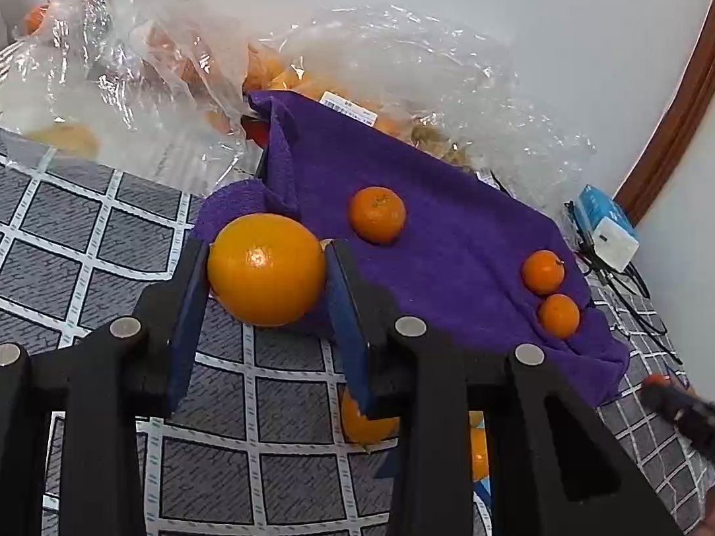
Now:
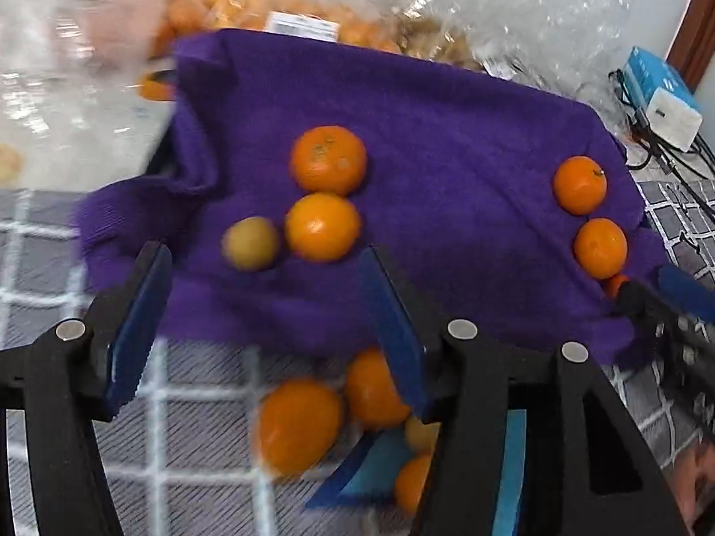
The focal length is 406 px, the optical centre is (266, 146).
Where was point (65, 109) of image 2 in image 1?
[148, 111]
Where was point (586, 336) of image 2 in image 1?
[559, 362]
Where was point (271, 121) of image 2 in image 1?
[322, 176]
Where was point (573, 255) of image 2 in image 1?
[537, 317]
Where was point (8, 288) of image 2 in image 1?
[92, 254]
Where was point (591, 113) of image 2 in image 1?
[552, 224]
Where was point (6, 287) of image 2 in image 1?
[90, 253]
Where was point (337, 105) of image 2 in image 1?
[368, 178]
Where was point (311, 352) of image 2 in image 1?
hidden
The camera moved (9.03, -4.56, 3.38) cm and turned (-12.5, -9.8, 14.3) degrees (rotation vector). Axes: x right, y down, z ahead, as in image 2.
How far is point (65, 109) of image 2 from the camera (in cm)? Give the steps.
In image 1: (148, 111)
Lens distortion: too large to triangulate
Depth by eye ≈ 24.7 cm
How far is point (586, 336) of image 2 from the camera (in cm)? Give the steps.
In image 1: (559, 362)
Lens distortion: too large to triangulate
Depth by eye ≈ 13.5 cm
